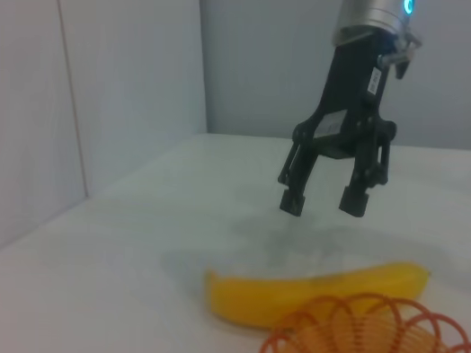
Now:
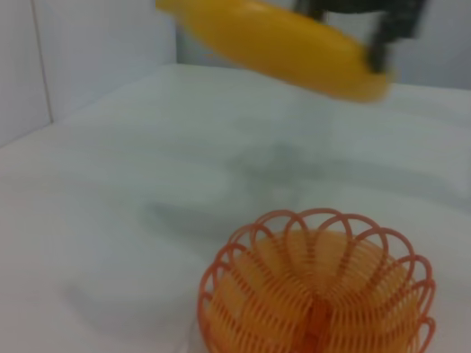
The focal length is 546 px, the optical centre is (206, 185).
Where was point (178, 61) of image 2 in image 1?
[207, 129]
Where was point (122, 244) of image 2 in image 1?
[160, 329]
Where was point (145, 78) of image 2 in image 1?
[175, 149]
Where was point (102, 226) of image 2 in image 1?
[140, 310]
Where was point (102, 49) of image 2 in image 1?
[135, 124]
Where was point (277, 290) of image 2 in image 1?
out of view
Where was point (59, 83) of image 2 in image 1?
[94, 160]
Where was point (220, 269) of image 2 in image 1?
out of view
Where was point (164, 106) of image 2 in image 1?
[196, 177]
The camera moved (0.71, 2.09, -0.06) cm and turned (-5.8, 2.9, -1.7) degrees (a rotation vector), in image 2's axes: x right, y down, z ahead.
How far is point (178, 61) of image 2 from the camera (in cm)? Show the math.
Same point in image 1: (207, 129)
Lens distortion: small
Without the rotation = (207, 129) rotated by (5.8, -2.9, 1.7) degrees = (182, 72)
Parallax in y = 72 - 61 = 11 px
Pixels from centre = 72 - 185 = -113 px
Depth = (focal length * move down - pixels from centre * move ahead) / parallax = (546 * 2.09 - (-113) * (-0.06)) / 11 = (1141.14 - 6.78) / 11 = 1134.36 / 11 = 103.1 cm
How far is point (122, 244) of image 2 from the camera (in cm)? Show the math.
Same point in image 1: (160, 329)
Lens distortion: small
Without the rotation = (160, 329) rotated by (5.8, -2.9, 1.7) degrees = (130, 270)
Parallax in y = 270 - 244 = 26 px
Pixels from centre = 270 - 185 = 85 px
Depth = (focal length * move down - pixels from centre * move ahead) / parallax = (546 * 2.09 - 85 * (-0.06)) / 26 = (1141.14 - (-5.1)) / 26 = 1146.24 / 26 = 44.1 cm
